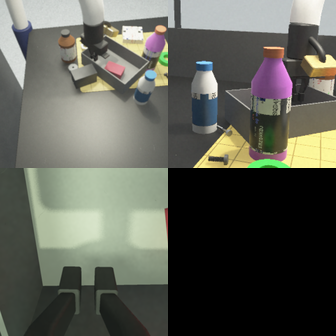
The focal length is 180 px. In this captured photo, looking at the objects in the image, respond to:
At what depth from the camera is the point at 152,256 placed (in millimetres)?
126

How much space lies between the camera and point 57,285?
0.139 metres

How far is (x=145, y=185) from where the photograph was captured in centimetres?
10.4

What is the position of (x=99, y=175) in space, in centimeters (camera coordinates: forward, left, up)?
(10.2, -0.9, 4.3)

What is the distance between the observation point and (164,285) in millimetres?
136

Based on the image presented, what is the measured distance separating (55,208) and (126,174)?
46 millimetres

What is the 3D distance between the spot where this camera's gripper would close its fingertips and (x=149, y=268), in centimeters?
5.5

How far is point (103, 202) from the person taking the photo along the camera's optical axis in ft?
0.357

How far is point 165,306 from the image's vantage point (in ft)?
0.386

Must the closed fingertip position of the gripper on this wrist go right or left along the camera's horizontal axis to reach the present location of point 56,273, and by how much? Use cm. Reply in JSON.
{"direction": "left", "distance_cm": 2.3}

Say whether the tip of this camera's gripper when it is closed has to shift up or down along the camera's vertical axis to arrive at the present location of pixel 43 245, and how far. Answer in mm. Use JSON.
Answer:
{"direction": "up", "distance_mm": 19}

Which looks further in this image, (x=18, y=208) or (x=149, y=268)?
(x=149, y=268)

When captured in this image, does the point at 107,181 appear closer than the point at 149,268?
Yes

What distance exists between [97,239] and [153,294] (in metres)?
0.056

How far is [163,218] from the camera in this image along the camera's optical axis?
113 millimetres

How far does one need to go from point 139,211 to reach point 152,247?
2.8 centimetres

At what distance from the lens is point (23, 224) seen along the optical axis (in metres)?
0.099

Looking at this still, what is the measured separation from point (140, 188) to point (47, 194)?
0.178 ft

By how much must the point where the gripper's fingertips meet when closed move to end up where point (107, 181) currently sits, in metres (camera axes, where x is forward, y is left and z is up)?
(0.004, -0.011, 0.054)

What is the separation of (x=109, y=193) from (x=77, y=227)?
0.092 feet

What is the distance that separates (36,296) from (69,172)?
3.17 inches

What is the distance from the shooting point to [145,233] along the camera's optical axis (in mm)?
118

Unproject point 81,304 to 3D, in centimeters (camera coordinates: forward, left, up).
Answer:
(12.1, 0.1, -3.5)

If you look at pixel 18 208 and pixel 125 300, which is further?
pixel 125 300

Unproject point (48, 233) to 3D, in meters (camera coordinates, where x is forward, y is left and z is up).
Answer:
(0.118, 0.023, 0.012)
